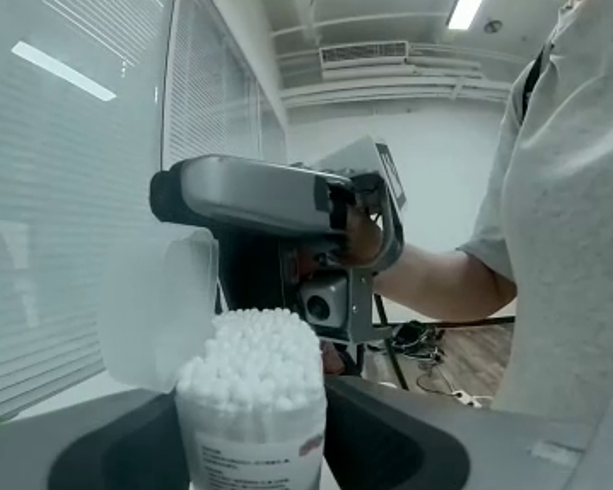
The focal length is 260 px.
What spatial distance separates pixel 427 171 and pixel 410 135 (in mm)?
453

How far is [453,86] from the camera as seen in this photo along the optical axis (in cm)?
242.2

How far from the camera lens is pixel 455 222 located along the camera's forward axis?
2766 millimetres

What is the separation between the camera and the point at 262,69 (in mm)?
1803

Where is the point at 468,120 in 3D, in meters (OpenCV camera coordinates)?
(1.965, -1.472, 2.761)

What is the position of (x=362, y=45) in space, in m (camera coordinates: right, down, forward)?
(0.579, -1.848, 2.093)

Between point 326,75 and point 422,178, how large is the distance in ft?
4.876

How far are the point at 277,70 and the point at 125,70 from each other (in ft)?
7.807

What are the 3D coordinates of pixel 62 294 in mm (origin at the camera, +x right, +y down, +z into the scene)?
(-457, 93, 354)

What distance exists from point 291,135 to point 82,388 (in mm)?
3002

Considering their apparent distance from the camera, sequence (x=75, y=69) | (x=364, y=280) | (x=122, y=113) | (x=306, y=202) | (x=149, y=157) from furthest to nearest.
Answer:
(x=149, y=157)
(x=122, y=113)
(x=75, y=69)
(x=364, y=280)
(x=306, y=202)

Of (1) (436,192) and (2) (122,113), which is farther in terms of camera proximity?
(1) (436,192)

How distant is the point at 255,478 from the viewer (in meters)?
0.059

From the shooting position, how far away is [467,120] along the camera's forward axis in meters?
2.764

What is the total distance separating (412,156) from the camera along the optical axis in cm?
281.6

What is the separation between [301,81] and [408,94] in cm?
118.1

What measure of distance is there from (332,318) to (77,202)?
54.4cm

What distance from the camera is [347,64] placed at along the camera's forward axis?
7.350 ft

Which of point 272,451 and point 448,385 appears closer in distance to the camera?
point 272,451

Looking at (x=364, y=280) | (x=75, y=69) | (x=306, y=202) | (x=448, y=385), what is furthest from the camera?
(x=448, y=385)

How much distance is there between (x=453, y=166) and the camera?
277.7 centimetres

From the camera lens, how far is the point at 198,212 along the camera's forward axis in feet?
0.310

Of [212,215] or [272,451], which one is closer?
[272,451]
